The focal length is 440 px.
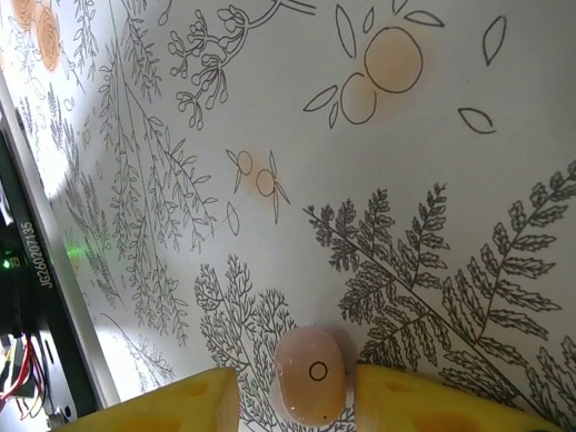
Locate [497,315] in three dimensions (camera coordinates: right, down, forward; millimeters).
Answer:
(35, 17, 72)

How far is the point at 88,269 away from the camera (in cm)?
20.8

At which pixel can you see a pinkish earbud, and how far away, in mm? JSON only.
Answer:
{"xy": [313, 372], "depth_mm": 91}

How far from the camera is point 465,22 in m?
0.07

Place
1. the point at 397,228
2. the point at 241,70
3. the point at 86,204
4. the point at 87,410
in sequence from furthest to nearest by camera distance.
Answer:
the point at 87,410 → the point at 86,204 → the point at 241,70 → the point at 397,228

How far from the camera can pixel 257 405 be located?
0.412 ft

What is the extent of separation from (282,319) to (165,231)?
5.9 centimetres

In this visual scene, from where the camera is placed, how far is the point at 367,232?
0.293 feet

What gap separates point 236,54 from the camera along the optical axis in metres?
0.11

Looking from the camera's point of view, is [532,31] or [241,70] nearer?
[532,31]

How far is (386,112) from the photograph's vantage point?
82 millimetres

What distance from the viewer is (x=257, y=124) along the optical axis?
108 mm

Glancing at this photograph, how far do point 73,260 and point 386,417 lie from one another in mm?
197

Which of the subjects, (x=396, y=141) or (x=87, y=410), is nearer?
(x=396, y=141)

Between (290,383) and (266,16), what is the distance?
3.28 inches

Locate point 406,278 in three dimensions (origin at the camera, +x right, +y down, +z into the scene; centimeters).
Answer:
(2.3, 1.2, 8.4)

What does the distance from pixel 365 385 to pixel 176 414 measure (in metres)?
0.04

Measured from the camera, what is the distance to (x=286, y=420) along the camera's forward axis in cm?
11.7
